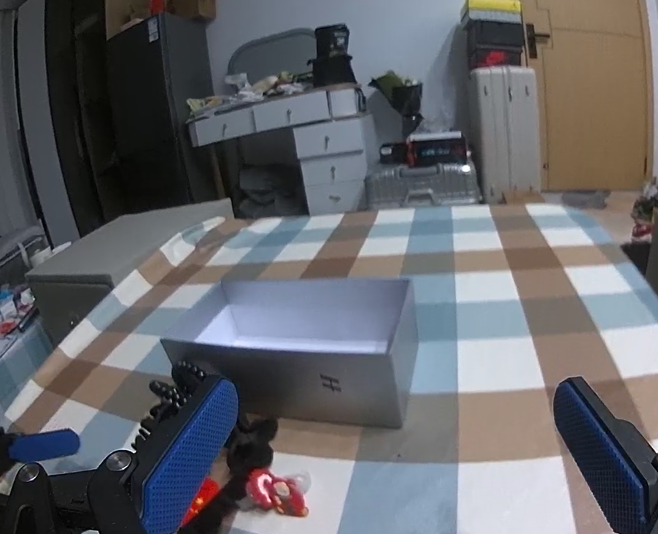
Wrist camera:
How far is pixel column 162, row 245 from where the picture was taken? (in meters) 0.612 meters.
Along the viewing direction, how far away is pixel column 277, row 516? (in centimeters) 18.6 centimeters.
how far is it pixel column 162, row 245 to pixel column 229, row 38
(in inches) 81.0 inches.
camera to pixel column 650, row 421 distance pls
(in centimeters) 16.4 centimeters.
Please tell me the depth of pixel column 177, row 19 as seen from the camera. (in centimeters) 175.5 centimeters.
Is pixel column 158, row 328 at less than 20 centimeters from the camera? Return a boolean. False
